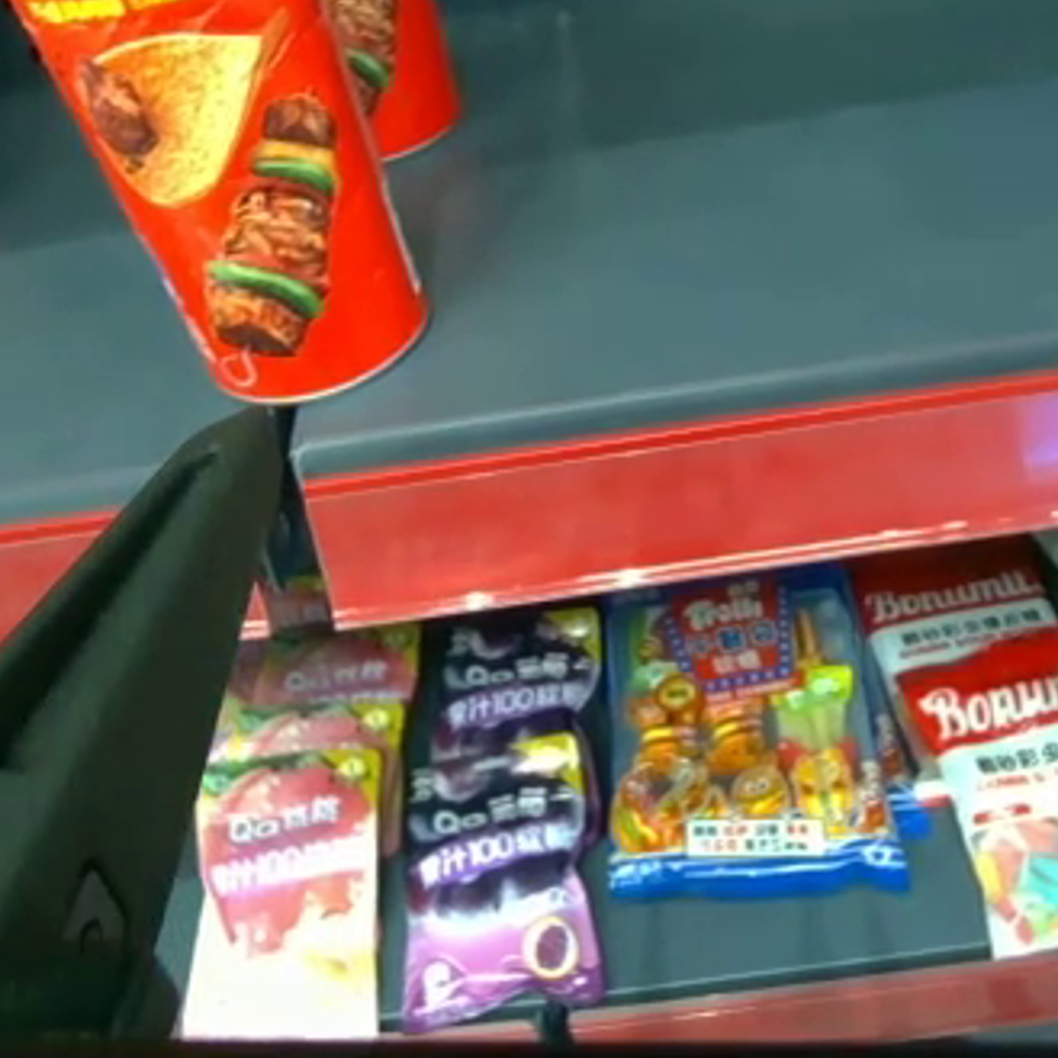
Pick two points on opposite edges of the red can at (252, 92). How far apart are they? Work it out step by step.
Physical size ~ 5.8 cm
Edge pixels: (107, 169), (338, 48)
Size in pixels = sqrt((338 - 107)**2 + (169 - 48)**2) = 261 px
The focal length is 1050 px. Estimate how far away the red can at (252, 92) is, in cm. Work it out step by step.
Depth = focal length * physical size / size in pixels = 1050 * 5.8 / 261 = 23.3 cm
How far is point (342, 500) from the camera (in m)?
0.251
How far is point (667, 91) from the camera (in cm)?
37.9
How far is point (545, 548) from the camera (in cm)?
25.5
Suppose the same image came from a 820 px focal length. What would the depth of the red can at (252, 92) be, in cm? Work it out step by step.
Depth = focal length * physical size / size in pixels = 820 * 5.8 / 261 = 18.2 cm
